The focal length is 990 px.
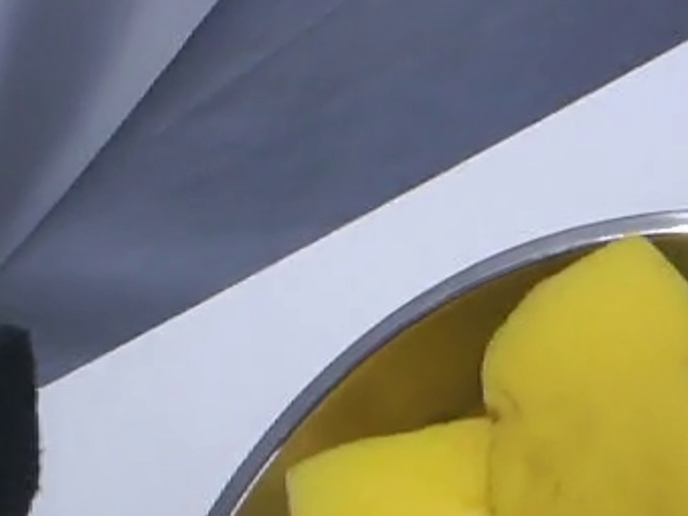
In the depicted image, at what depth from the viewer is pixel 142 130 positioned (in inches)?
32.07

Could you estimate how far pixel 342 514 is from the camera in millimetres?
218

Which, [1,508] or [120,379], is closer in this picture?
[1,508]

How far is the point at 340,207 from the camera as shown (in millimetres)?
914

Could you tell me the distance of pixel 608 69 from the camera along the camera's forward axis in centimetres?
86.4

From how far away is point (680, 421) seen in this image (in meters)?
0.182

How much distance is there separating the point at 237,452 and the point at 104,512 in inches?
2.07

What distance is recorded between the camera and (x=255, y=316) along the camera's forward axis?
376 millimetres

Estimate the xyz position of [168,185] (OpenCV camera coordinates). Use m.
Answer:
(-0.148, -0.062, 0.856)

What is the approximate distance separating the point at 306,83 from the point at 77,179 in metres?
0.202

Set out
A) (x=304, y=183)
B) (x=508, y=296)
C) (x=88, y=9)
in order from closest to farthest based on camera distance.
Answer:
(x=508, y=296) < (x=88, y=9) < (x=304, y=183)

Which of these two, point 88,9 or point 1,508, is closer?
point 1,508

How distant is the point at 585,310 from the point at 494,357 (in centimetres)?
2.3

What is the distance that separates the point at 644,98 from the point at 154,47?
1.652ft

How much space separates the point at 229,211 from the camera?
88.8cm

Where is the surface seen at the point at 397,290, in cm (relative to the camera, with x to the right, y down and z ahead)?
(1.9, 1.1, 34.8)

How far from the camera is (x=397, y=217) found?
37.3 centimetres

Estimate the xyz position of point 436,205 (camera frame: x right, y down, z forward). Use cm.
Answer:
(3.4, -1.9, 36.6)

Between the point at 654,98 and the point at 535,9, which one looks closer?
the point at 654,98

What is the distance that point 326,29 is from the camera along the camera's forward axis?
0.788 meters

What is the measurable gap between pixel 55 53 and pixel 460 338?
54.9 cm

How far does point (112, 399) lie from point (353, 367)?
5.53 inches

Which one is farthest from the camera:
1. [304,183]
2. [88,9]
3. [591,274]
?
[304,183]
